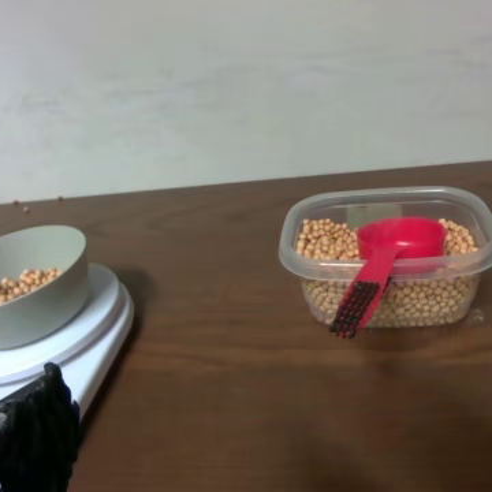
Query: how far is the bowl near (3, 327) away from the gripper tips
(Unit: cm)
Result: 28.3 cm
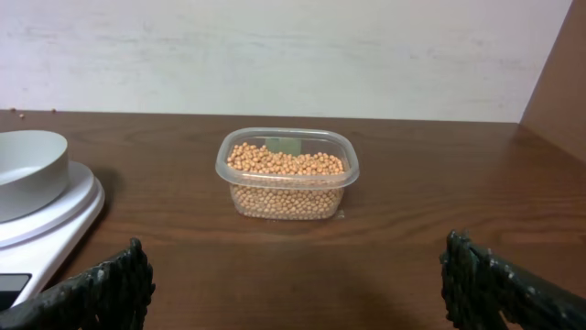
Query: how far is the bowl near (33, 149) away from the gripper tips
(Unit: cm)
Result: 37.9 cm
